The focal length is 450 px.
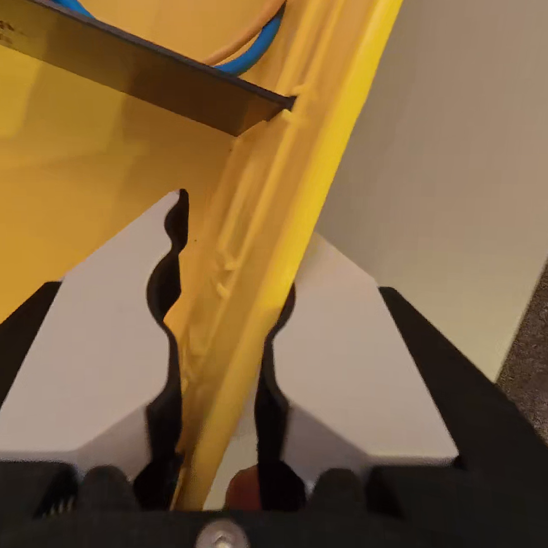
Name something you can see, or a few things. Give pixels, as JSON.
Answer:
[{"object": "divider", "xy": [90, 47]}]

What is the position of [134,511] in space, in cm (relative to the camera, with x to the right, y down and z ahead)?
(-1.7, 2.7, 5.3)

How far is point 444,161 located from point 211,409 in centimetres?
15.0

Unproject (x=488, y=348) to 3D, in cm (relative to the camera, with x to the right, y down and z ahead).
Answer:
(9.2, 3.1, 21.5)

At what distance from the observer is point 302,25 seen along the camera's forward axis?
0.129 m

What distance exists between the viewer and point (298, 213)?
92mm

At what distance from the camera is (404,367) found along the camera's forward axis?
0.266ft

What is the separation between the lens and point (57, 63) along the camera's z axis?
15.6 centimetres

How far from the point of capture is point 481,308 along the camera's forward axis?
0.211 meters

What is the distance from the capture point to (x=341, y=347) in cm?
8.3

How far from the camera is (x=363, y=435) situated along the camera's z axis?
7.0 cm

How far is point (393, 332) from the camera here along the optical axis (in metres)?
0.088
